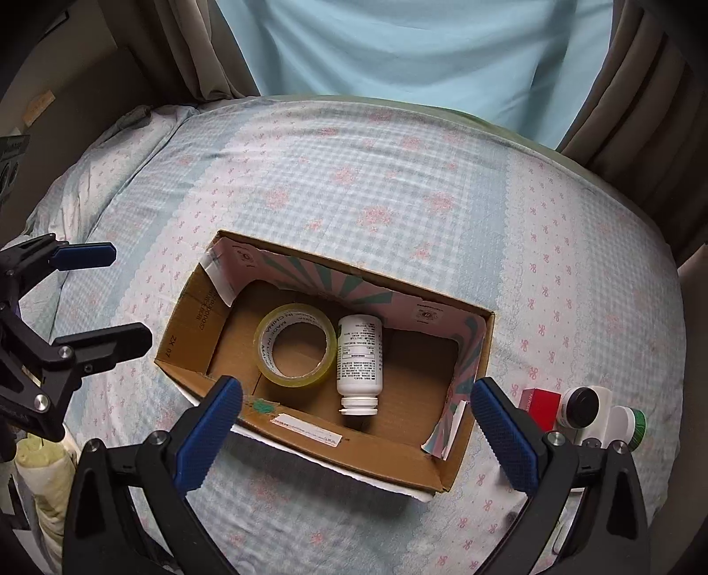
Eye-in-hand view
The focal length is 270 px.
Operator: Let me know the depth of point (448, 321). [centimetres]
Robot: Around 27 cm.
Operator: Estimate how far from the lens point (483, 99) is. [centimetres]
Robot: Approximately 60 cm.
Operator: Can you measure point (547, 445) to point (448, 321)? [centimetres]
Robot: 22 cm or so.
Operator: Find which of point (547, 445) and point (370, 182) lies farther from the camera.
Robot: Point (370, 182), I'd say.
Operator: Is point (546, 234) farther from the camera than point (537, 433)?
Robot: yes
